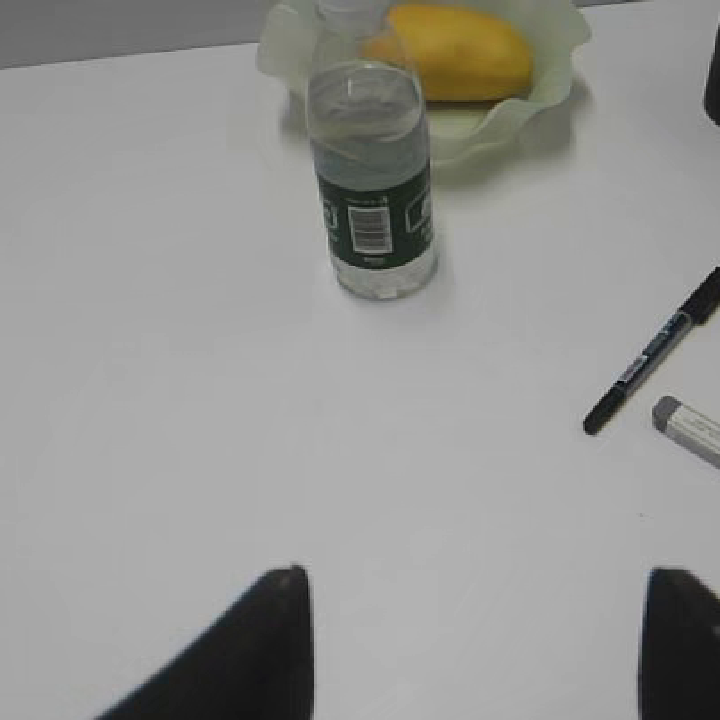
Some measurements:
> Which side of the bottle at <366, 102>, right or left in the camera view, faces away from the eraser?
left
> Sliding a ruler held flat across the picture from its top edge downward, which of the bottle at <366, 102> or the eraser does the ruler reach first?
the bottle
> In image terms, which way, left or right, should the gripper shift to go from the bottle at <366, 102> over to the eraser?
right
